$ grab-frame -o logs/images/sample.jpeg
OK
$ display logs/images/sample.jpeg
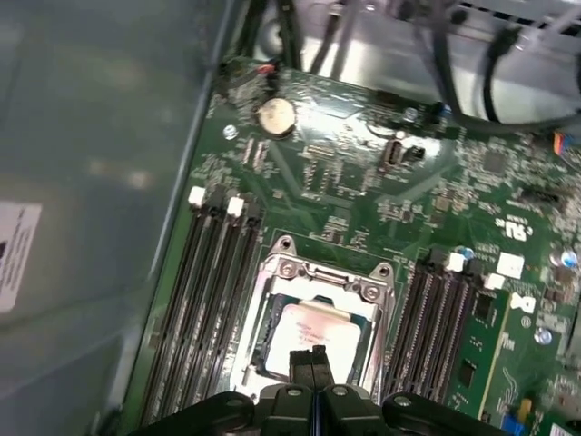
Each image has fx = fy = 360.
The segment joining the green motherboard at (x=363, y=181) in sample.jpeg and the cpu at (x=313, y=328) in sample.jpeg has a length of 8.4 cm.
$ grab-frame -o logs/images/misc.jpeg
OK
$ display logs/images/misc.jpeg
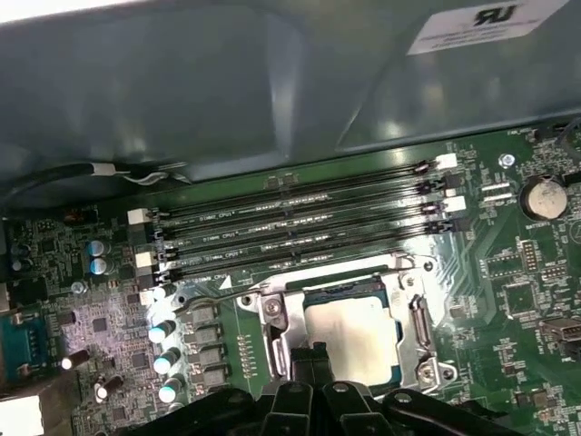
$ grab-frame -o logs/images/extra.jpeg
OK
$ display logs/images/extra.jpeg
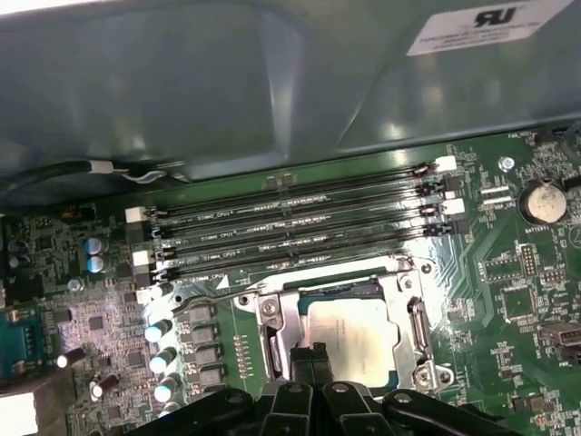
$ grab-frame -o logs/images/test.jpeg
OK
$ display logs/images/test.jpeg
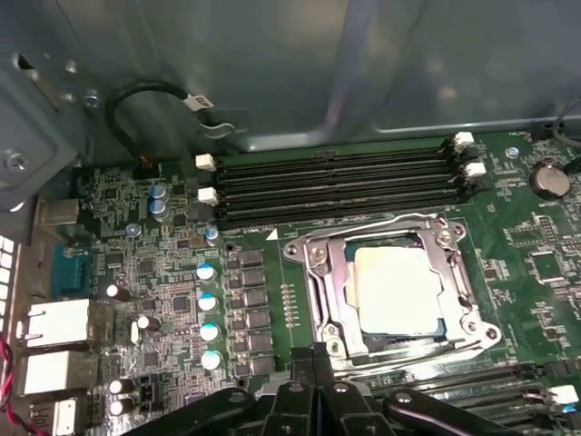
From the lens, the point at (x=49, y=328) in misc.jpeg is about 17.9 cm away.
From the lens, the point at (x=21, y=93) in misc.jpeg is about 7.7 cm away.
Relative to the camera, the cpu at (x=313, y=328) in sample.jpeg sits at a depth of 18.8 cm.
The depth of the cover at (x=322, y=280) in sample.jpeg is 19.2 cm.
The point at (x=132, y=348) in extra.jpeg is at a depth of 17.9 cm.
